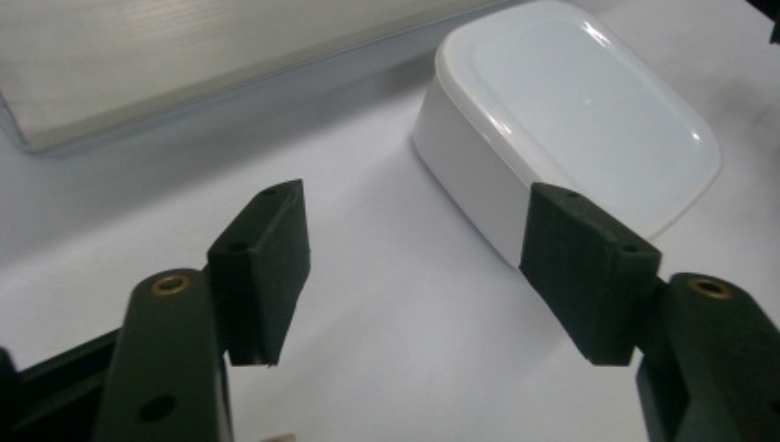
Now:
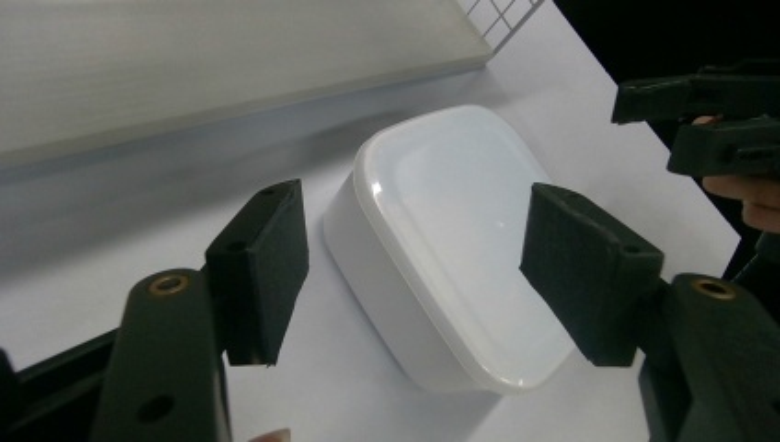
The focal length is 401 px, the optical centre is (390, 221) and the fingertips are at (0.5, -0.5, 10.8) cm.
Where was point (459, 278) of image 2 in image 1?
[550, 146]
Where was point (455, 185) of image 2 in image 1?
[536, 68]
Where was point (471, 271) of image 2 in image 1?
[562, 141]
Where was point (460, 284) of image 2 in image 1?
[552, 151]
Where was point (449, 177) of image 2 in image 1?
[530, 63]
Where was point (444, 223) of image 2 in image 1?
[529, 101]
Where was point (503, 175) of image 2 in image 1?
[583, 57]
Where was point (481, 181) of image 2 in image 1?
[561, 64]
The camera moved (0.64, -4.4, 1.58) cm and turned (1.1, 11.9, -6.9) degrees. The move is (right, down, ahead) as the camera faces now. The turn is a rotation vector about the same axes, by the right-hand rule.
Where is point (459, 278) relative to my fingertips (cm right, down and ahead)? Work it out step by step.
Match in image 1: (550, 146)
Lens distortion: small
Corrected for the turn = (550, 146) rotated by (-1.1, -11.9, 6.9) degrees = (466, 172)
Parallax in y = 172 − 278 = -106 px
Pixels from centre = 172 − 221 = -49 px
Depth = (focal length × move down − pixels from centre × move ahead) / parallax = (401 × (-4.4) − (-49) × 1.58) / (-106) = (-1764.4 − (-77.42)) / (-106) = -1686.98 / (-106) = 15.9 cm
Right of the camera = (x − centre x) × depth / focal length = (459 − 390) × 15.9 / 401 = 2.7 cm
Down from the camera = (y − centre y) × depth / focal length = (278 − 221) × 15.9 / 401 = 2.3 cm
From the fingertips = (right, down, depth) − fingertips = (2.7, 2.3, 15.9) − (0.5, -0.5, 10.8) = (2.2, 2.8, 5.1) cm
Between the fingers? no
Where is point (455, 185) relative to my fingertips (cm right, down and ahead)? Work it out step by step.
Match in image 1: (536, 68)
Lens distortion: small
Corrected for the turn = (536, 68) rotated by (-1.1, -11.9, 6.9) degrees = (462, 97)
Parallax in y = 97 − 185 = -88 px
Pixels from centre = 97 − 221 = -124 px
Depth = (focal length × move down − pixels from centre × move ahead) / parallax = (401 × (-4.4) − (-124) × 1.58) / (-88) = (-1764.4 − (-195.92)) / (-88) = -1568.48 / (-88) = 17.8 cm
Right of the camera = (x − centre x) × depth / focal length = (455 − 390) × 17.8 / 401 = 2.9 cm
Down from the camera = (y − centre y) × depth / focal length = (185 − 221) × 17.8 / 401 = -1.6 cm
From the fingertips = (right, down, depth) − fingertips = (2.9, -1.6, 17.8) − (0.5, -0.5, 10.8) = (2.4, -1.1, 7.0) cm
Between the fingers? no
